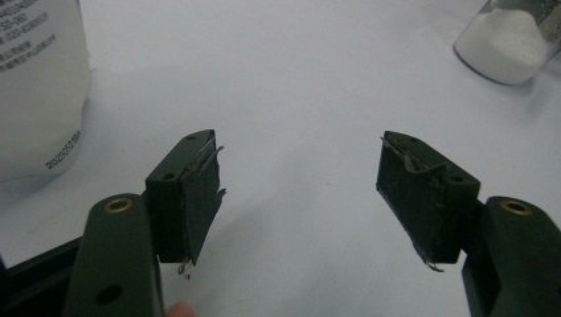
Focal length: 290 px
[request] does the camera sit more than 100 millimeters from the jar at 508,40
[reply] Yes
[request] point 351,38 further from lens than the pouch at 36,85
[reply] Yes
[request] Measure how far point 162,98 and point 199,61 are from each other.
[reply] 45 millimeters
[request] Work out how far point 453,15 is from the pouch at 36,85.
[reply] 447 millimeters
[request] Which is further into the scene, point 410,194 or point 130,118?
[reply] Point 130,118
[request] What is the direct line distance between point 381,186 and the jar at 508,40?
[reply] 255 millimeters
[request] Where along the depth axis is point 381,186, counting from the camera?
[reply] 112 millimeters
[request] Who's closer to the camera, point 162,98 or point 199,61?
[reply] Point 162,98
